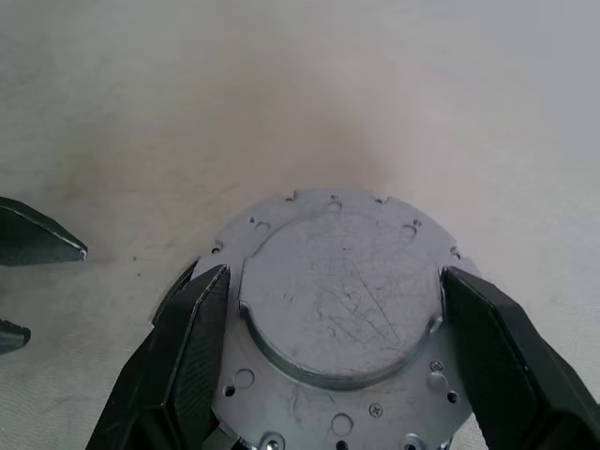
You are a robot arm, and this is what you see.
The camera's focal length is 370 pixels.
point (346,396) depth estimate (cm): 8.0
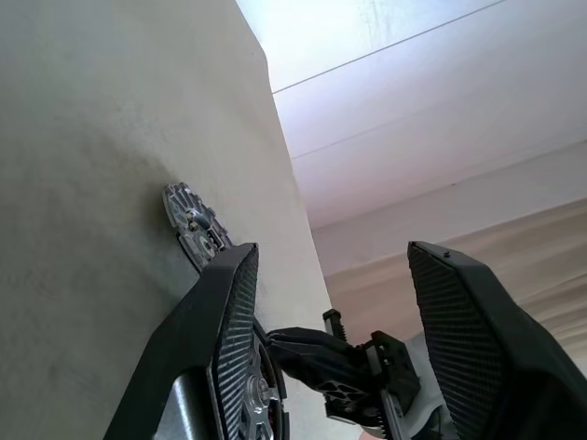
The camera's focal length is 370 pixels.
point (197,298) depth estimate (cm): 7.2
